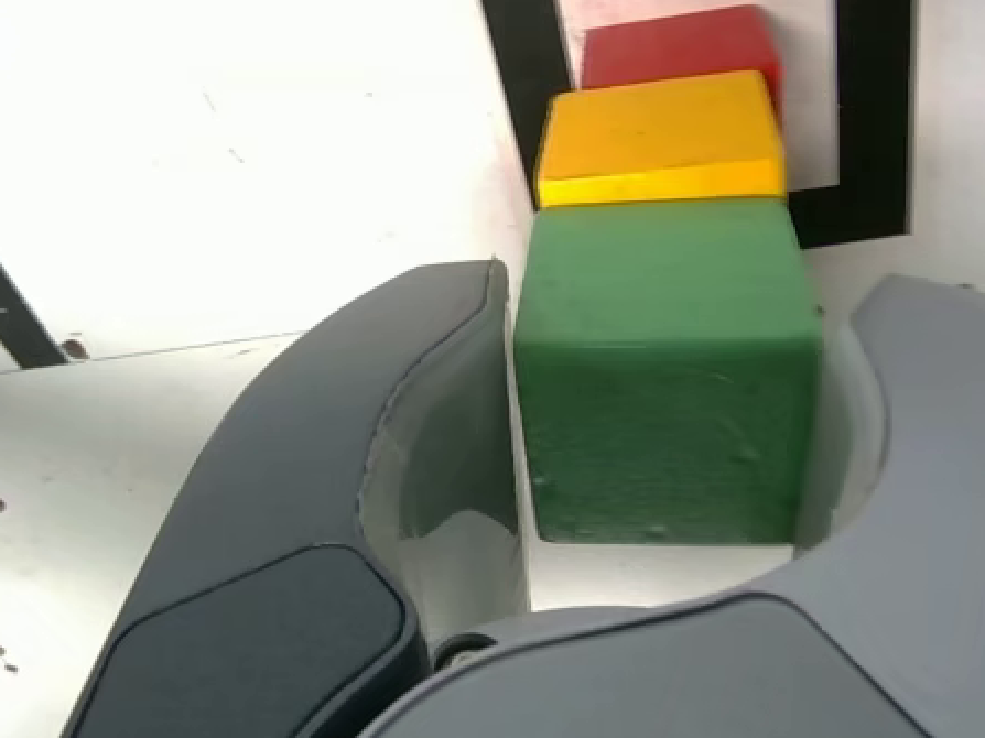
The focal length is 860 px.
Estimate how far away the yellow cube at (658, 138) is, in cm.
14.6
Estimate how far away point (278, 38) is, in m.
0.215
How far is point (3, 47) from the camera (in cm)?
22.5
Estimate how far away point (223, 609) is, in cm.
7.1
